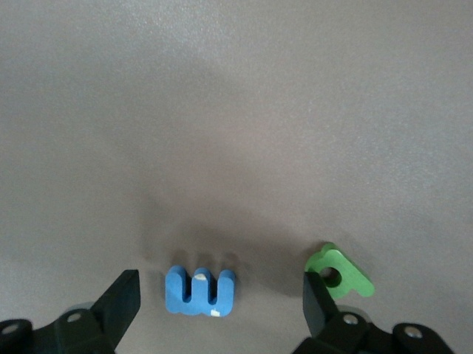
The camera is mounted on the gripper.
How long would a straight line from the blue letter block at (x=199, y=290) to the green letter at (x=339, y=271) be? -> Approx. 7 centimeters
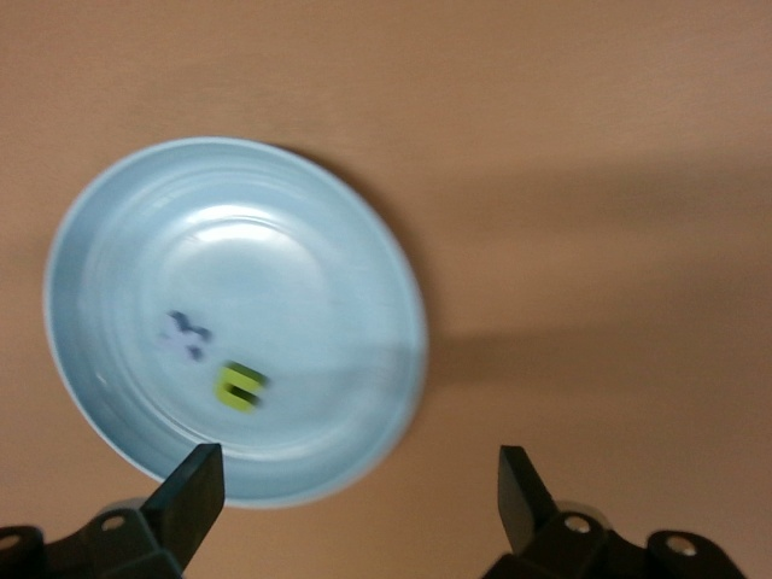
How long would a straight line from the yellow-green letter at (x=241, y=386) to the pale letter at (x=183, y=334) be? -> Approx. 4 centimeters
